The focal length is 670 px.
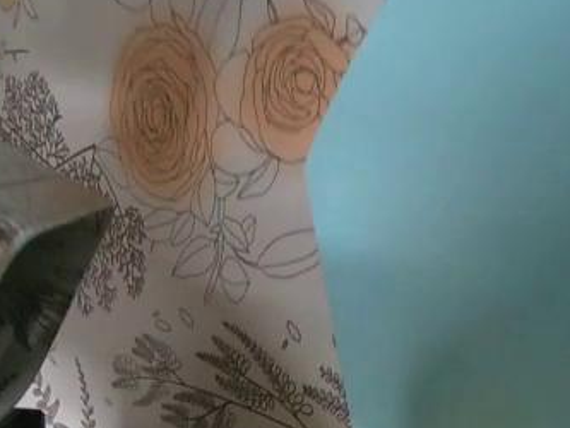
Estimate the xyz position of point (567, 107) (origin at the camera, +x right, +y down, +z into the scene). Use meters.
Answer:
(0.034, -0.013, 0.081)

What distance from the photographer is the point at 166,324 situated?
0.531ft

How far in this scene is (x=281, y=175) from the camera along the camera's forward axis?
130 millimetres

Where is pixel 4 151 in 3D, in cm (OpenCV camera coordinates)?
(-4.4, -1.0, 10.8)

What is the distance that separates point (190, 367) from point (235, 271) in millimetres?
30

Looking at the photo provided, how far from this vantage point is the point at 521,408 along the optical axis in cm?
9.3

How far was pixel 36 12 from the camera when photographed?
18.9cm

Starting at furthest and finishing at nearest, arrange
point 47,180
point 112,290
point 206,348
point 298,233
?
point 112,290
point 206,348
point 298,233
point 47,180

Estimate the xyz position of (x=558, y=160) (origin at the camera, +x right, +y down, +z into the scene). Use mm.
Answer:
(34, -7, 83)

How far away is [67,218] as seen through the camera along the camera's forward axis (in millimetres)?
96

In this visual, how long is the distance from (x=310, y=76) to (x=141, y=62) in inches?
2.06

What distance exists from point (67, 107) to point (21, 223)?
0.348ft

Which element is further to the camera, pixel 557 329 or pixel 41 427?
pixel 41 427

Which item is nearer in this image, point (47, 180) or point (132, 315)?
point (47, 180)

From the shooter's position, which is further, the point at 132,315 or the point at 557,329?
the point at 132,315

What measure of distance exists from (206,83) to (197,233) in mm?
32

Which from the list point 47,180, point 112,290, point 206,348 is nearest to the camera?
point 47,180

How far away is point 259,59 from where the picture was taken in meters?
0.13

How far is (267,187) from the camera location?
0.13 m

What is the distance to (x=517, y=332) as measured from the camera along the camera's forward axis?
91mm

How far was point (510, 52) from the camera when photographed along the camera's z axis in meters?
0.08

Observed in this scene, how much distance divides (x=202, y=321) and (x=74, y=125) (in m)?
0.07

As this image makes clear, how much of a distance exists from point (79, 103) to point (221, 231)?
0.06 metres
